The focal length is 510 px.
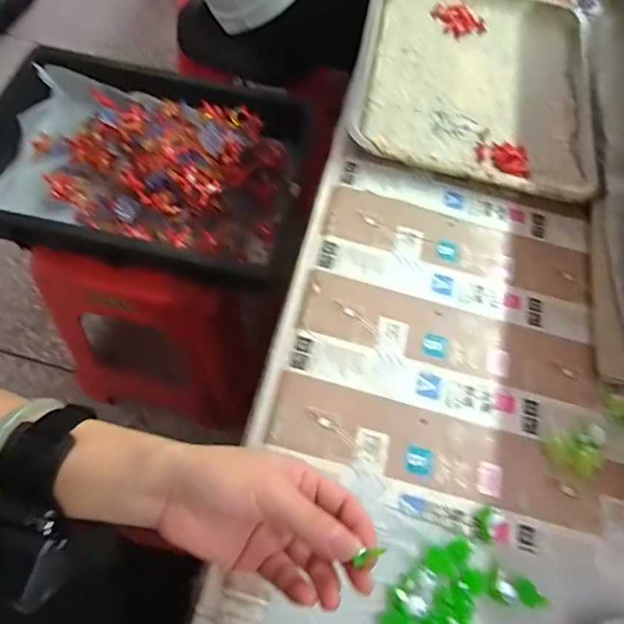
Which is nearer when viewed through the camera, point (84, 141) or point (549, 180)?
point (549, 180)

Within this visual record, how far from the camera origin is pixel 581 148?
0.538m

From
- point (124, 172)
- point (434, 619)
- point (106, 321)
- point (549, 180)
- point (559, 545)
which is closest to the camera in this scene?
point (434, 619)

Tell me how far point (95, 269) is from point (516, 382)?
568 millimetres

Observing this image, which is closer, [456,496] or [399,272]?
[456,496]

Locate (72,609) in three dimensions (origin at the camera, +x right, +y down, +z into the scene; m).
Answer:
(-0.185, 0.230, 0.396)

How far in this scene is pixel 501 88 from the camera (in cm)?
57.6

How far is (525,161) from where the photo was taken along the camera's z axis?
20.32 inches

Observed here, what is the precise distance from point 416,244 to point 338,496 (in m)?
0.258

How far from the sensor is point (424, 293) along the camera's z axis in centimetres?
45.0

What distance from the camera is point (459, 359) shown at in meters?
0.429

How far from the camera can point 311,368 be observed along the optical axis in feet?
1.335

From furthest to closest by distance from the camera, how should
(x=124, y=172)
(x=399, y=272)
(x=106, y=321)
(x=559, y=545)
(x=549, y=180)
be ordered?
1. (x=106, y=321)
2. (x=124, y=172)
3. (x=549, y=180)
4. (x=399, y=272)
5. (x=559, y=545)

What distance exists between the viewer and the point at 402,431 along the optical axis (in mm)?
399

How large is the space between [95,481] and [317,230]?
0.282 meters

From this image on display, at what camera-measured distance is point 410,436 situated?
398 millimetres

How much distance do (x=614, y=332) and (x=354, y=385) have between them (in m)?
0.233

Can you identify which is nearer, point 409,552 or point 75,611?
point 409,552

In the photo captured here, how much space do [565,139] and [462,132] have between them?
113 mm

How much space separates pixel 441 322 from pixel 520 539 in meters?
0.171

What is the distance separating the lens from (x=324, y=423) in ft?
1.279

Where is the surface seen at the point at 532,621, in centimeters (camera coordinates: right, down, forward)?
(14.8, 20.8, 35.4)

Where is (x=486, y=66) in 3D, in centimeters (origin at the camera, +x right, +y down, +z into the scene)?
(20.3, -28.6, 58.8)
